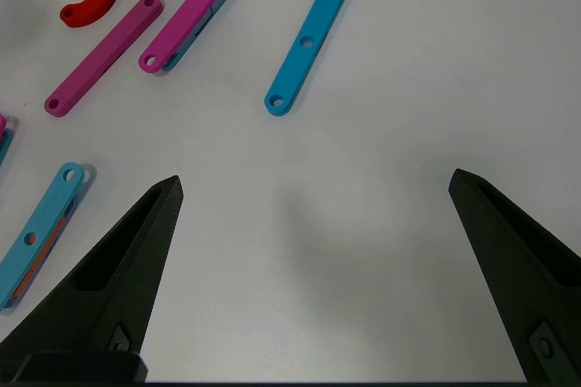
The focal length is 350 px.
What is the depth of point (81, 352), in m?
0.062
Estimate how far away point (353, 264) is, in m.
0.209
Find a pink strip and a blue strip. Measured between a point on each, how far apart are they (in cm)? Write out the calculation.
Pink strip: at (118, 36), depth ≈ 27.8 cm
Blue strip: at (304, 50), depth ≈ 24.7 cm
Gap in the image plane ≈ 15.0 cm
Depth gap = 27.8 − 24.7 = 3.1 cm
Total distance = √(gap in the image plane² + depth gap²) = √(15.0² + 3.1²) = 15.3 cm
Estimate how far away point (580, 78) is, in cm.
21.6
